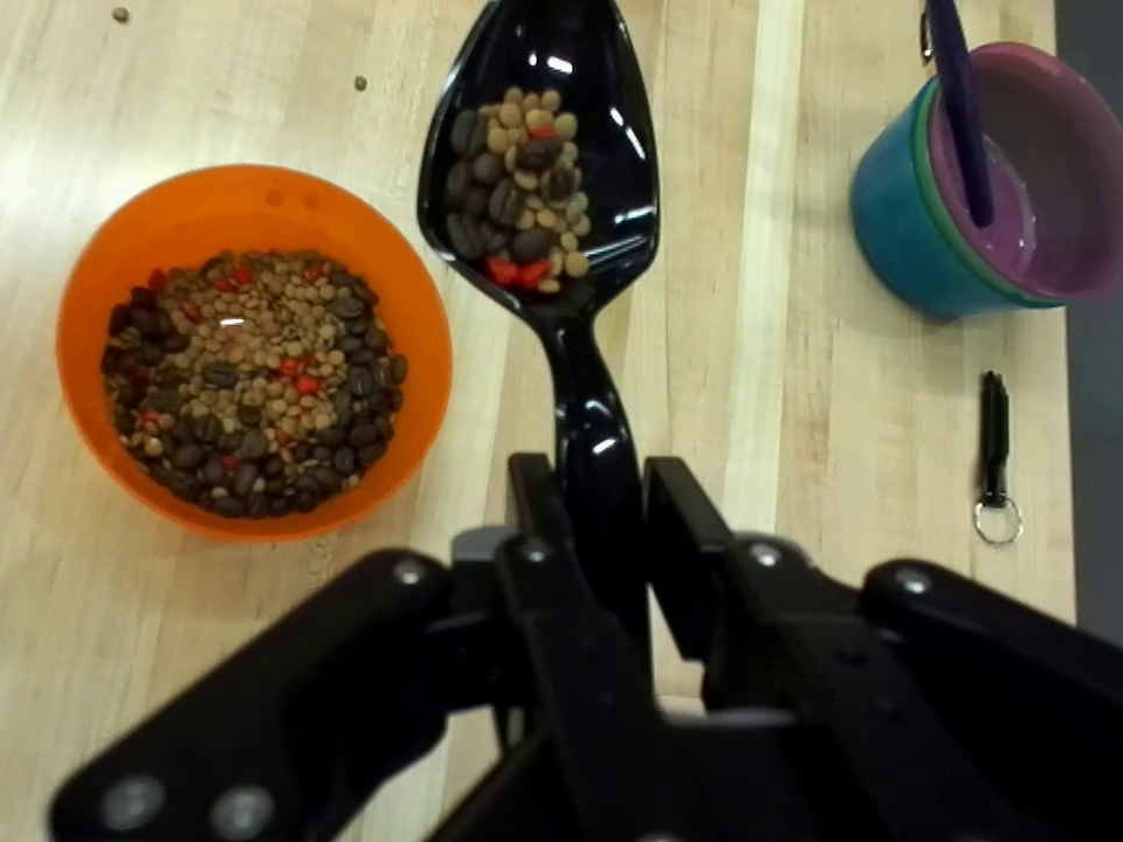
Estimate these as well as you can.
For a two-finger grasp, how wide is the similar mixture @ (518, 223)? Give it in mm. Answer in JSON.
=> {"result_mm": 27}
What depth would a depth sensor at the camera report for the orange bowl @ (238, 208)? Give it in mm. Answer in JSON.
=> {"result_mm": 286}
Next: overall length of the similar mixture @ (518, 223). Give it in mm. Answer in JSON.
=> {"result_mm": 39}
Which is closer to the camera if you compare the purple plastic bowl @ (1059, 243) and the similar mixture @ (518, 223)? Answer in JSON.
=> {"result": "similar mixture"}
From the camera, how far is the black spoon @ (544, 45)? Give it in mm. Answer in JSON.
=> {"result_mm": 168}
